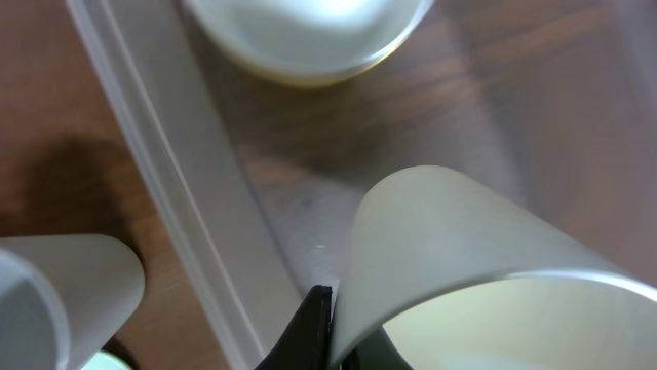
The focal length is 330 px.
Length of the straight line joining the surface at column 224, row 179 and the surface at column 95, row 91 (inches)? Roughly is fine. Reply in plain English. Between the surface at column 224, row 179 and the surface at column 95, row 91, the distance is 4 inches.
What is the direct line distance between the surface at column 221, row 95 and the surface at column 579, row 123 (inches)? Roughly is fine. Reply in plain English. The surface at column 221, row 95 and the surface at column 579, row 123 sit about 9 inches from each other.
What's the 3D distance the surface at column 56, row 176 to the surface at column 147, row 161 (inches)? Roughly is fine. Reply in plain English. A straight line from the surface at column 56, row 176 to the surface at column 147, row 161 would be 2 inches long.
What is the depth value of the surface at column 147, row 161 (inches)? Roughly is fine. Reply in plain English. Relative to the camera, the surface at column 147, row 161 sits at a depth of 8 inches.
